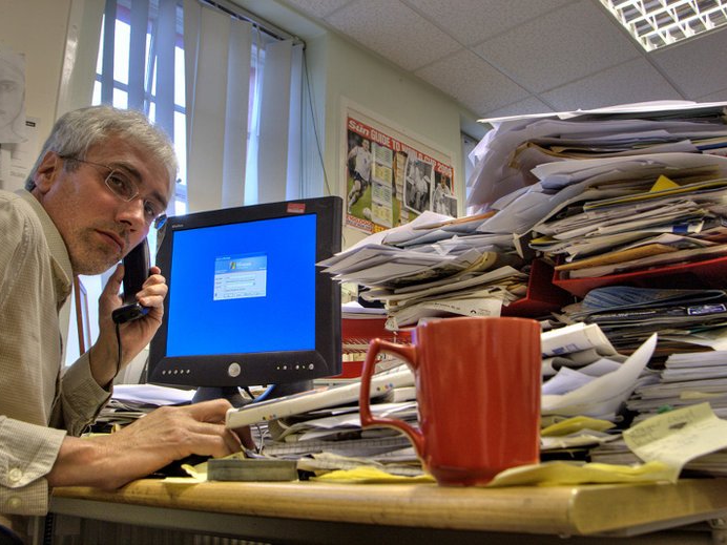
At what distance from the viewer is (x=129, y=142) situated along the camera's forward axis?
1.25 m

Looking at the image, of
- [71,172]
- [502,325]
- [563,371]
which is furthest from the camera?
[71,172]

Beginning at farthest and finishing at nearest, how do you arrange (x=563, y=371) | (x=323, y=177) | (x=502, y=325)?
(x=323, y=177)
(x=563, y=371)
(x=502, y=325)

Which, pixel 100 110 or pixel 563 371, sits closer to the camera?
pixel 563 371

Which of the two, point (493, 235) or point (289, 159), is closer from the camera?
point (493, 235)

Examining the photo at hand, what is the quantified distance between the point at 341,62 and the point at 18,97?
1482 mm

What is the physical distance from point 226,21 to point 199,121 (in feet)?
1.57

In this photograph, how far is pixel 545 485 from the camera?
0.40 metres

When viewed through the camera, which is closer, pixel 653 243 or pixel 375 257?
pixel 653 243

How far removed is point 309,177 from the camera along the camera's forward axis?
2.81 meters

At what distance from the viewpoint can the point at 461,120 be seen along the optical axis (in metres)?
3.76

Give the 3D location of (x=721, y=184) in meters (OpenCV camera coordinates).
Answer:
(0.41, -0.10, 0.76)

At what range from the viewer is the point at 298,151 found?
2826mm

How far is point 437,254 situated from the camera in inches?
36.9

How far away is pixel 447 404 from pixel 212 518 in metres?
0.51

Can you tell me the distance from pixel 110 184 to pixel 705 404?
1.07 m

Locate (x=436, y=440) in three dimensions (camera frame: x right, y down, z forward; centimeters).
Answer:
(5, 11, 45)

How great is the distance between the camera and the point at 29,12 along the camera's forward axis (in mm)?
1992

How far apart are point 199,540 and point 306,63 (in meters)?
2.16

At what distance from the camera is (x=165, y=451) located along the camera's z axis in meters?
0.72

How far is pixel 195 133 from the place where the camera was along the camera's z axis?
2431 mm

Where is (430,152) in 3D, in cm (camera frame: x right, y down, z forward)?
(34, -62, 340)

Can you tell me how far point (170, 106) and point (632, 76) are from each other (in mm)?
2306
